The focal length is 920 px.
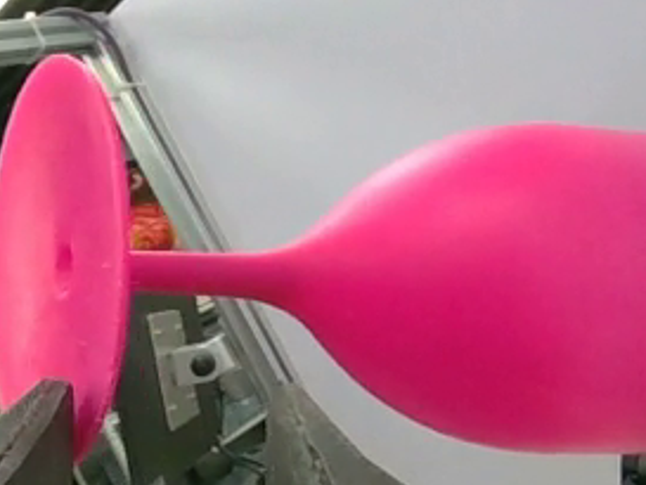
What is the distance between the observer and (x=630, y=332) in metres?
0.208

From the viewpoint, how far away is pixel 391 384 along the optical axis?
21.0 centimetres

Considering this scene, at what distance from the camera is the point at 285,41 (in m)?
0.817

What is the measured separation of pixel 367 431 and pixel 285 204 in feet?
0.753

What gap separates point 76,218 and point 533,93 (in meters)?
0.599

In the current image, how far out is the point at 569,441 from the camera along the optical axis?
0.218m

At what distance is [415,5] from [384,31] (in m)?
0.034

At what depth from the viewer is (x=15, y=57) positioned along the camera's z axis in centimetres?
82.8

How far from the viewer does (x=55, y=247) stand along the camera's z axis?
0.549 ft

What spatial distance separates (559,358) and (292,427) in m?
0.100

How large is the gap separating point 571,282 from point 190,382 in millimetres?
759

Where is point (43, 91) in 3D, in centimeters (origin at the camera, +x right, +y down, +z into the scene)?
(-5.2, -2.8, 16.8)

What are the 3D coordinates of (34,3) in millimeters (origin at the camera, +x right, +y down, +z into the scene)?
(-1107, -916, 3458)

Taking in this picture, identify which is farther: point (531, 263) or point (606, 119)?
point (606, 119)

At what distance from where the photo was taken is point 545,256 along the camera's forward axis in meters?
0.204

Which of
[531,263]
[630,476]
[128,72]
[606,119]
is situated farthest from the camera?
[128,72]

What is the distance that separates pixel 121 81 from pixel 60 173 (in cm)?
76.9

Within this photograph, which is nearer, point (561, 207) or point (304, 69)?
point (561, 207)

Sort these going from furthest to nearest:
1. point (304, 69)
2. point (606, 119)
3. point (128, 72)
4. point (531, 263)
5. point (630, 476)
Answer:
point (128, 72), point (304, 69), point (606, 119), point (630, 476), point (531, 263)

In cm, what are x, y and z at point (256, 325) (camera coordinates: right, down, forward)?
(-6.7, 8.2, 90.5)

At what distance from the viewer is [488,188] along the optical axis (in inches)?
8.30

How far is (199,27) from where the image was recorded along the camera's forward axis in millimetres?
862
